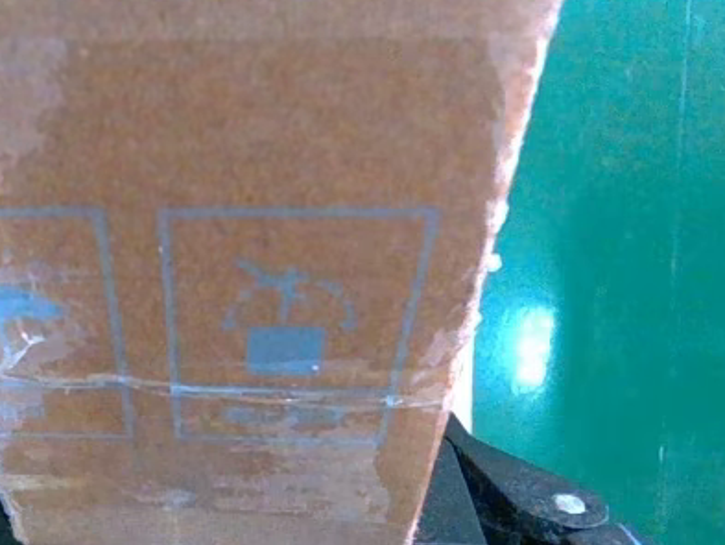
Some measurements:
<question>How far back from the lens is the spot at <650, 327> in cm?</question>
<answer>48.0</answer>
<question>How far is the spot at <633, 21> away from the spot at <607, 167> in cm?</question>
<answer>7.3</answer>
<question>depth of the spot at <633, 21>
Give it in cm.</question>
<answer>45.3</answer>
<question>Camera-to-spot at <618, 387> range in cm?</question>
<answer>48.0</answer>
